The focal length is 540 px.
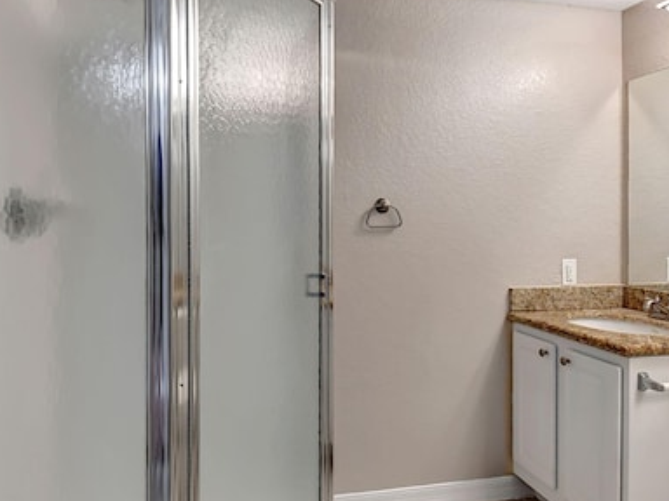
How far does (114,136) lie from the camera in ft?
3.62

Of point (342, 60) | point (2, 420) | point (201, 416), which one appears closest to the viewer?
point (2, 420)

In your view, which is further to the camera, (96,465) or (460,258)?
(460,258)

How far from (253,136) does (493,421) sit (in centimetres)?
184

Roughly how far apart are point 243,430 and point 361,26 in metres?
1.75

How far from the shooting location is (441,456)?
8.13 ft

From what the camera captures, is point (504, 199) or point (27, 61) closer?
point (27, 61)

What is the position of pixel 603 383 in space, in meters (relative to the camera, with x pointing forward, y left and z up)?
(1.93, -0.94, -0.47)

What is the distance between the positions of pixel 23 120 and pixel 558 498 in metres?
2.28

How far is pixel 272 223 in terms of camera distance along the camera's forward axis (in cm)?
151

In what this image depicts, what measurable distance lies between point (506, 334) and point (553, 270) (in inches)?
14.8

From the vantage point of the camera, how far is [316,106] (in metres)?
1.71

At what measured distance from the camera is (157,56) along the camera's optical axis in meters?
1.11

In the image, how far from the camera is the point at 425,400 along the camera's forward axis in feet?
8.05

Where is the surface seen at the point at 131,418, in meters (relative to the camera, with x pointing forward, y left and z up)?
(1.13, 0.44, -0.36)

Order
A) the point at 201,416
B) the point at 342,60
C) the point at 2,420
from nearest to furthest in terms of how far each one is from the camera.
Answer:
the point at 2,420, the point at 201,416, the point at 342,60

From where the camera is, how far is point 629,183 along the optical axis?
2.64 metres

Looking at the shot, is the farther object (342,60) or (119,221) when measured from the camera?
(342,60)

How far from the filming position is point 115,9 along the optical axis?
1095mm

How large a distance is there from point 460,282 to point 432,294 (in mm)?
144

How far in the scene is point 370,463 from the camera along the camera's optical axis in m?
2.39

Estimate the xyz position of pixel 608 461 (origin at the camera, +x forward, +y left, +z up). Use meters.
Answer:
(1.91, -0.94, -0.73)

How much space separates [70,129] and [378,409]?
1784 millimetres
